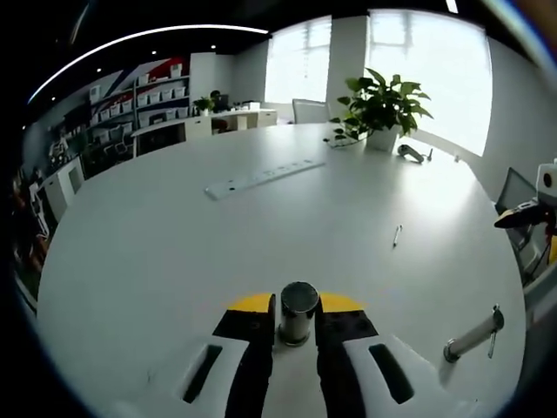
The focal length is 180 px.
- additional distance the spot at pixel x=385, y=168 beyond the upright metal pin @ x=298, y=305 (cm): 40
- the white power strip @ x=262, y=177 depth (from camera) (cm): 37
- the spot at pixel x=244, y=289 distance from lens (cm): 16
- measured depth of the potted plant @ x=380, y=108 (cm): 58
